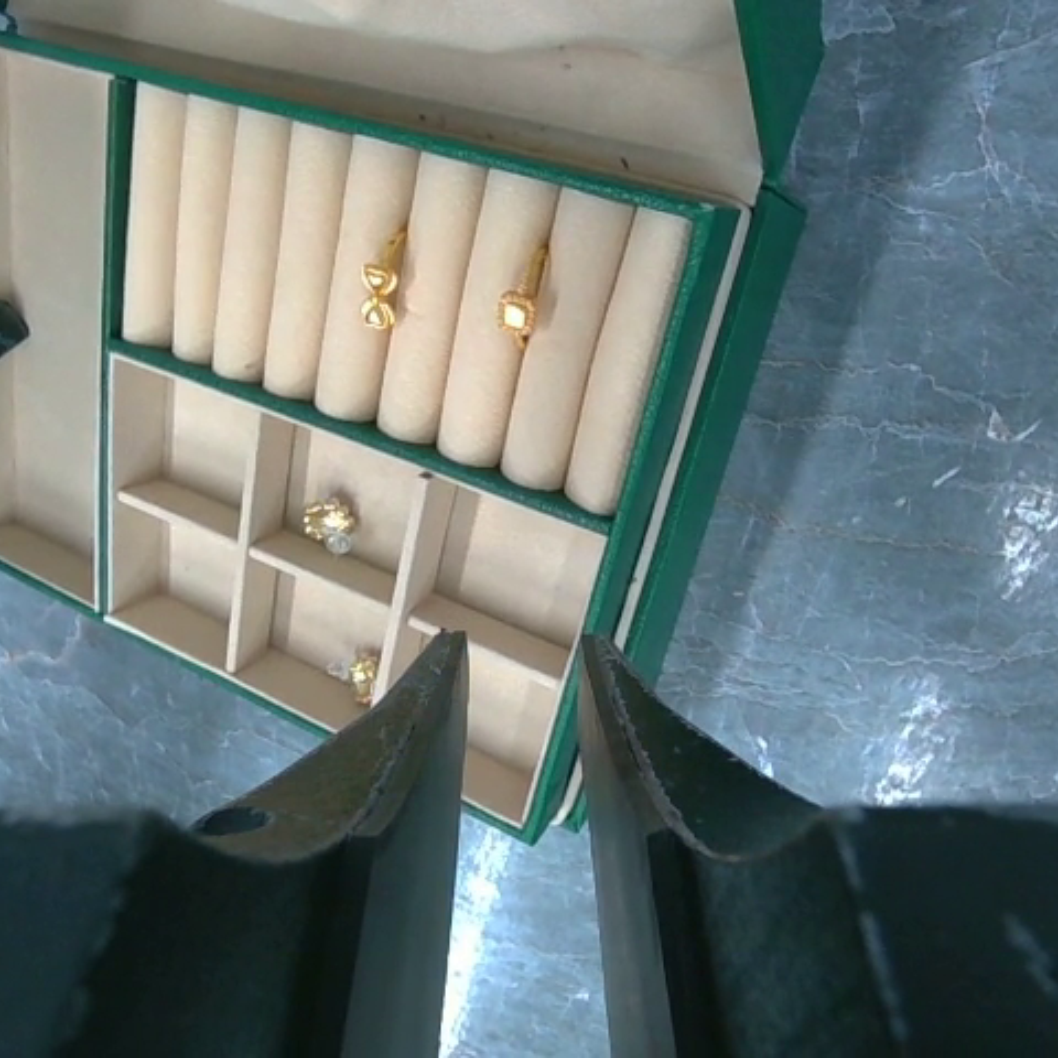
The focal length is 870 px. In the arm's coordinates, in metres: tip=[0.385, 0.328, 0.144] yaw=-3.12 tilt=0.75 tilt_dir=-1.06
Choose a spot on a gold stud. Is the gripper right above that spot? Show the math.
Gold stud: at (384, 274)
Going straight down, the gripper lands at: (622, 572)
Offset right in the picture ≈ -0.061 m
Offset up in the picture ≈ 0.068 m
Picture right, in the arm's axes = (cos(yaw), sin(yaw)) = (cos(-3.12), sin(-3.12)) = (-1.000, -0.022)
Picture up, in the arm's axes = (-sin(yaw), cos(yaw)) = (0.022, -1.000)
Move = offset right * picture right + offset up * picture up = -0.061 * (-1.000, -0.022) + 0.068 * (0.022, -1.000) = (0.062, -0.067) m
New position = tip + move = (0.385, 0.328) + (0.062, -0.067) = (0.447, 0.261) m
Distance to move = sqrt(0.062^2 + (-0.067)^2) = 0.091 m
Lined up (within 0.02 m)? 0.091 >= 0.02, so no
